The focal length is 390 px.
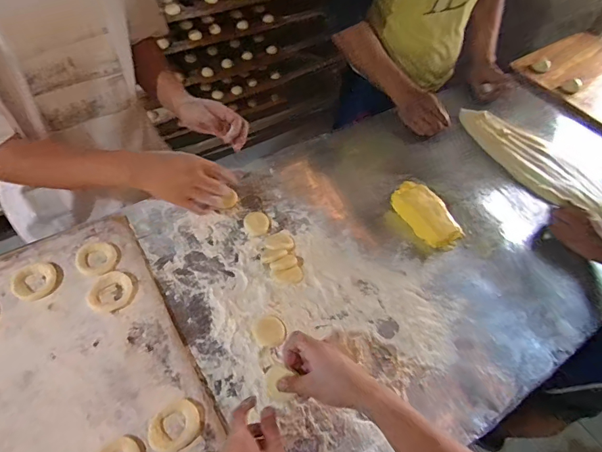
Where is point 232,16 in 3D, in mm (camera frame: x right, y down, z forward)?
(-270, -831, 1537)

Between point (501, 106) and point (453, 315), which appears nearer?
point (453, 315)

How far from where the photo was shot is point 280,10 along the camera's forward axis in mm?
1600

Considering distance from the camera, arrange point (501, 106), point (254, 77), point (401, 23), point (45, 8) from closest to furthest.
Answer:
point (45, 8)
point (401, 23)
point (501, 106)
point (254, 77)

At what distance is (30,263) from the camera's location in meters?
0.625

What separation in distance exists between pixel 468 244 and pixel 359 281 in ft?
0.788

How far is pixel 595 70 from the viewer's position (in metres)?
1.140

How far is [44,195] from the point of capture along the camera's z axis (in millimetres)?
791

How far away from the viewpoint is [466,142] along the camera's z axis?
929mm

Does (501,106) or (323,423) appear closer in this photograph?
(323,423)

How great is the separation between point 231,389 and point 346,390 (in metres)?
0.192

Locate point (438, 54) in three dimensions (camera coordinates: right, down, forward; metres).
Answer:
(0.357, -0.446, 1.008)

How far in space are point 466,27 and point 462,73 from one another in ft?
0.373

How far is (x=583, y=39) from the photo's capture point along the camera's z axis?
3.854 feet

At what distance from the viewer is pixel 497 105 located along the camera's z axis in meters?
1.064

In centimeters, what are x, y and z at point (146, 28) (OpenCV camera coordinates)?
(-30.7, -39.3, 77.2)

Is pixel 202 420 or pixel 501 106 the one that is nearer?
pixel 202 420

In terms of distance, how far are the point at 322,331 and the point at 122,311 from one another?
0.317 m

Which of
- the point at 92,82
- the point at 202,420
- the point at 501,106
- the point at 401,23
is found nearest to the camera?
the point at 202,420

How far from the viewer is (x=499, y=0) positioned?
3.325ft

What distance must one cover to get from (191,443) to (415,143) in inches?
29.46

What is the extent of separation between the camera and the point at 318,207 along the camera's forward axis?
77.2cm

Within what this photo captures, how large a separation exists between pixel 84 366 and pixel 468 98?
1.100 meters
